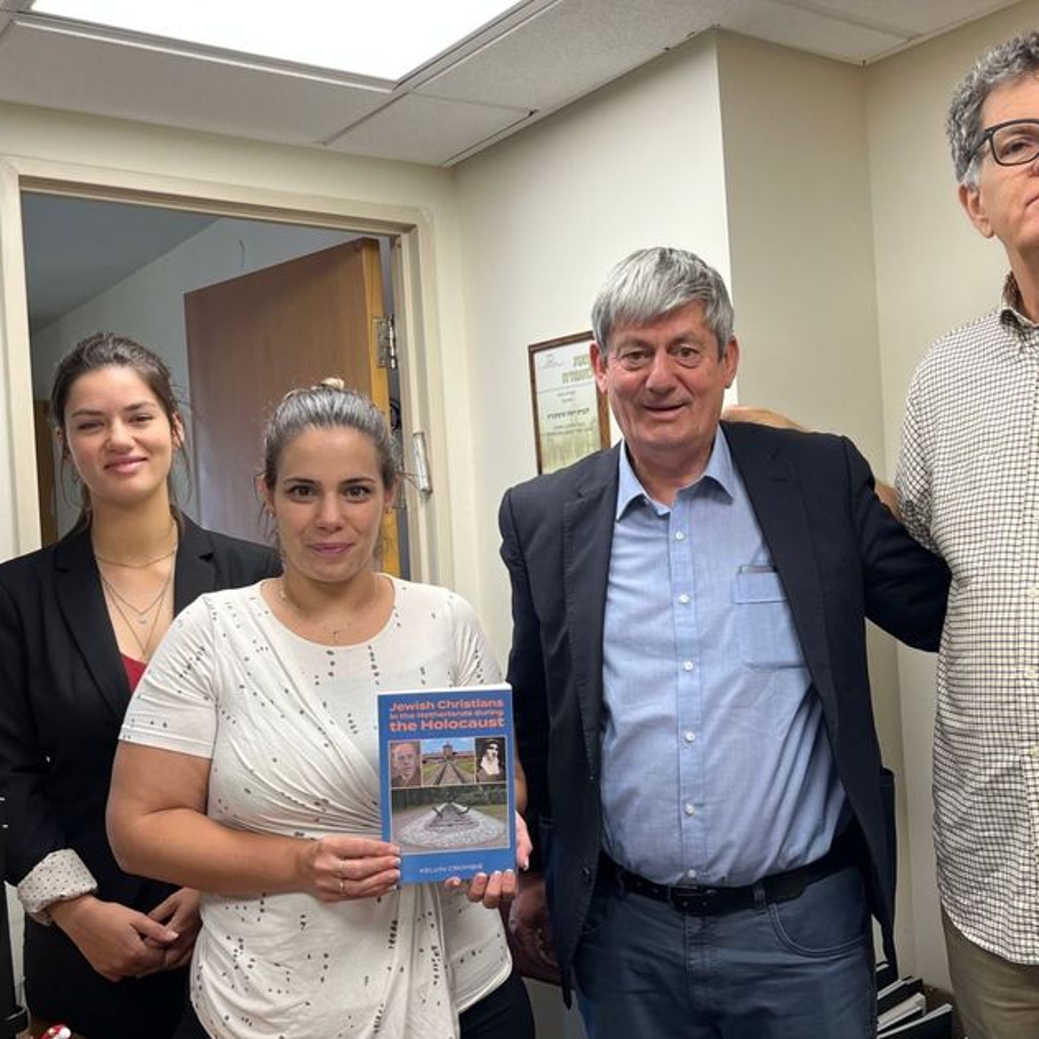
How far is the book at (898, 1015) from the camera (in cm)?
242.6
